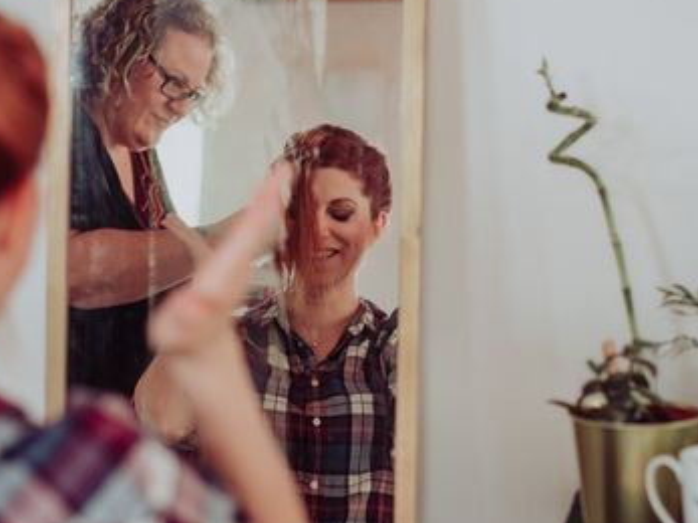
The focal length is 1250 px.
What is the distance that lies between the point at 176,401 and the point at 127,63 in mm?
505

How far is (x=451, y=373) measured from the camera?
184 cm

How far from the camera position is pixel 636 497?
150 centimetres

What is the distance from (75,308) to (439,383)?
559 mm

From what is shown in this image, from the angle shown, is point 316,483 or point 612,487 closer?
point 612,487

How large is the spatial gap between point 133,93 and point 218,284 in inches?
37.9

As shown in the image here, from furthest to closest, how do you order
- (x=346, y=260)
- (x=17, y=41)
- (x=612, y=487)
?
(x=346, y=260), (x=612, y=487), (x=17, y=41)

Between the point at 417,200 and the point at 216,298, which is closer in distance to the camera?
the point at 216,298

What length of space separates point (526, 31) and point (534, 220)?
0.27 metres

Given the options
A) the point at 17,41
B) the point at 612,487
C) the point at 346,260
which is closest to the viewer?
the point at 17,41

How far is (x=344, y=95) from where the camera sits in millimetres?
1758

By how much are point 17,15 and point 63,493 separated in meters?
1.22

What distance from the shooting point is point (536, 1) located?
1796 millimetres

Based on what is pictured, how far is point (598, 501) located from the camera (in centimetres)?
152

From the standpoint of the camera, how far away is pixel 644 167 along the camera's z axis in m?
1.79

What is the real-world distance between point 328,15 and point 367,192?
0.25m

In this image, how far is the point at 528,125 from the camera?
71.1 inches

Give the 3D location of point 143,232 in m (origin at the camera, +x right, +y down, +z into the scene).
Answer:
(-0.30, -0.04, 1.84)

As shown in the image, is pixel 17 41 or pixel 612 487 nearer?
pixel 17 41

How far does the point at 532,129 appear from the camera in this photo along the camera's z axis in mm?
1805

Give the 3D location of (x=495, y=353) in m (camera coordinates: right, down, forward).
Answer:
(0.22, 0.13, 1.84)

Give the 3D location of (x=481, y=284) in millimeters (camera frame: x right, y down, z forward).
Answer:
(195, 34, 1832)

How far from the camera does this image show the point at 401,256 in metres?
1.76
